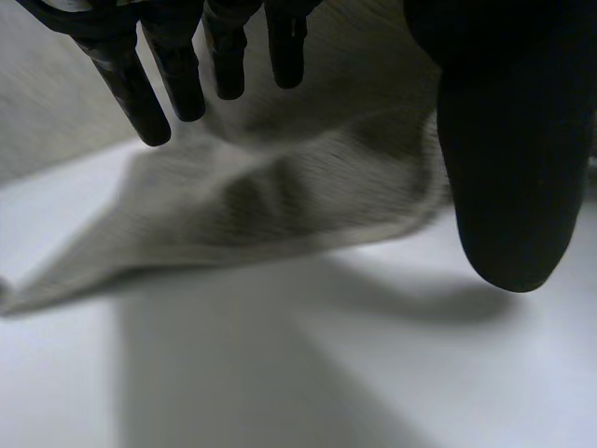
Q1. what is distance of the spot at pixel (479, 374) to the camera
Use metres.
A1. approx. 0.225 m

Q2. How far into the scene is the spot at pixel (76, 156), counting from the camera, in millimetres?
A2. approx. 536 mm

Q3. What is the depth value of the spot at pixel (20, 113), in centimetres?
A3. approx. 48.8 cm

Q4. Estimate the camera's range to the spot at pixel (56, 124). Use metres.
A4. approx. 0.513 m

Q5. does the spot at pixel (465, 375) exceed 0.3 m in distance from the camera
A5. no

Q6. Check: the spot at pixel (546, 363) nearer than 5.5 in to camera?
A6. no

